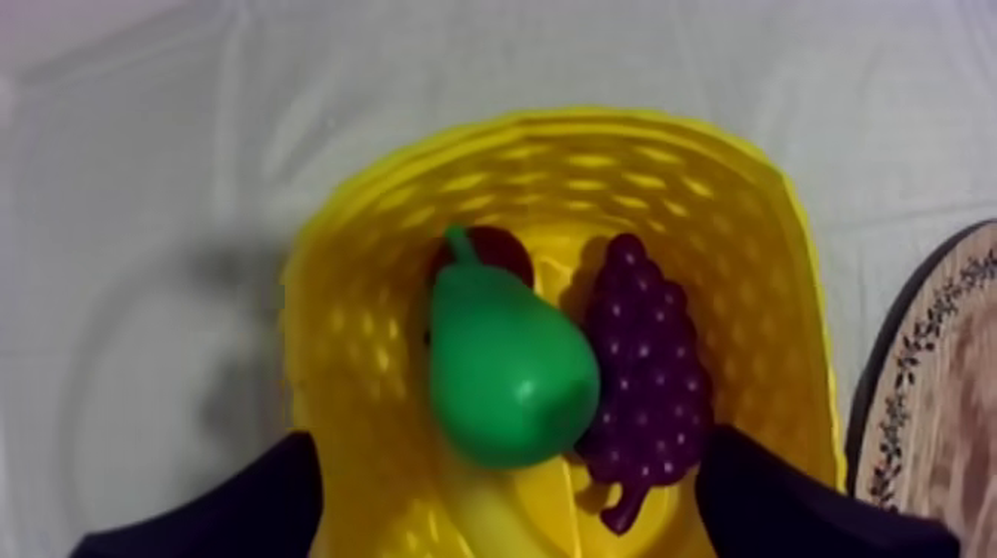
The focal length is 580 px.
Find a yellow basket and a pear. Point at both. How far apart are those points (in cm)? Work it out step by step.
Yellow basket: pixel (748, 253), depth ≈ 21.4 cm
Pear: pixel (509, 377), depth ≈ 21.7 cm
Offset in the image plane ≈ 10.7 cm
Depth offset = 21.7 - 21.4 = 0.3 cm
Straight-line distance = sqrt(offset in the image plane^2 + depth offset^2) = sqrt(10.7^2 + 0.3^2) = 10.7 cm
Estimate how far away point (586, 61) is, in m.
0.309
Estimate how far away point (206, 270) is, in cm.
31.6
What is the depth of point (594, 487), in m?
0.265
